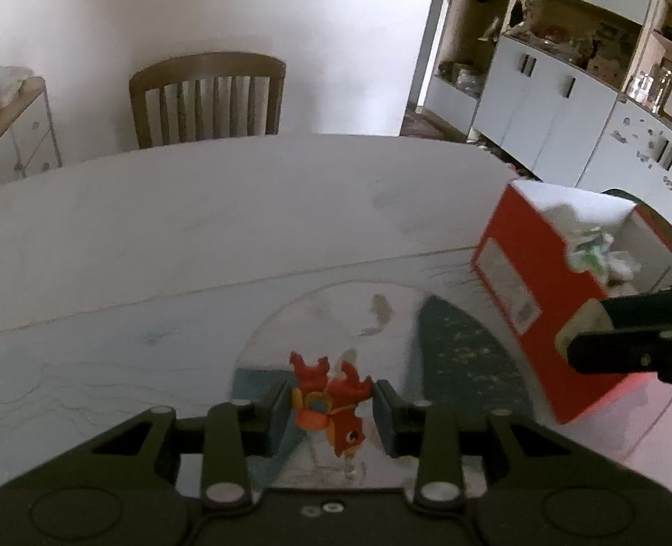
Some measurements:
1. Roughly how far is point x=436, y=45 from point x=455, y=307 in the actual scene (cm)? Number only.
296.8
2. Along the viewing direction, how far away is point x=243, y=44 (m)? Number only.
0.941
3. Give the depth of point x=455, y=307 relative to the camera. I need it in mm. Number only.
328
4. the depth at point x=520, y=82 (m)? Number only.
1.921
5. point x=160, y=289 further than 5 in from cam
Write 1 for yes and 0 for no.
1
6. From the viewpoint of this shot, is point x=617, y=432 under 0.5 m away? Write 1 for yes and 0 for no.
1
